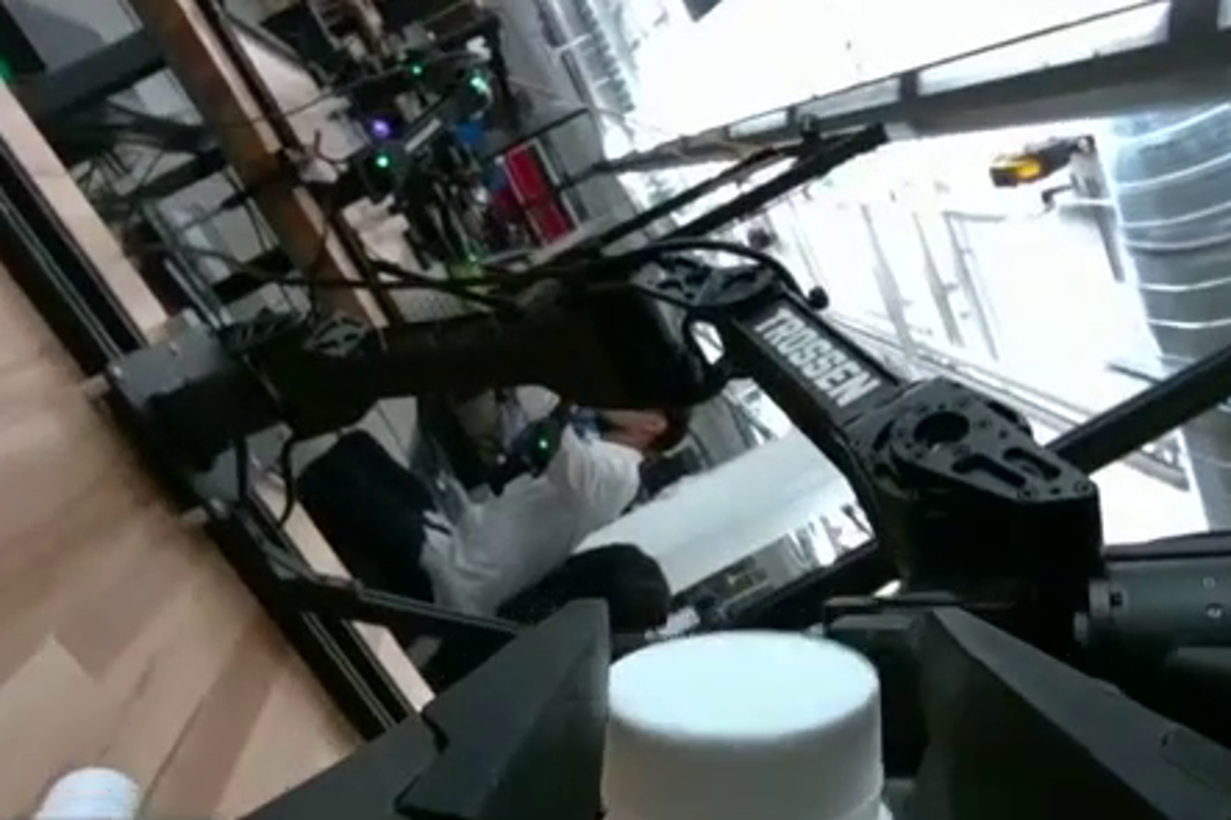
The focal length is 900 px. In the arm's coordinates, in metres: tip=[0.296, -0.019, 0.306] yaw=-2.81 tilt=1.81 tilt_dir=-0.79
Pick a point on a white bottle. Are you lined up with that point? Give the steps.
White bottle: at (732, 796)
Going straight down, the gripper lands at: (760, 664)
Offset right in the picture ≈ 0.011 m, ignoring height (the point only appears left of the landing spot because of the viewpoint)
Offset up in the picture ≈ -0.007 m
Picture right, in the arm's axes = (cos(yaw), sin(yaw)) = (cos(-2.81), sin(-2.81)) = (-0.946, -0.326)
Picture up, in the arm's axes = (-sin(yaw), cos(yaw)) = (0.326, -0.946)
Move = offset right × picture right + offset up × picture up = 0.011 × (-0.946, -0.326) + (-0.007) × (0.326, -0.946) = (-0.013, 0.003) m
Goal = tip + move = (0.296, -0.019) + (-0.013, 0.003) = (0.283, -0.016) m
Distance to move = √((-0.013)² + 0.003²) = 0.013 m
Lined up (within 0.02 m)? 0.013 < 0.02, so yes
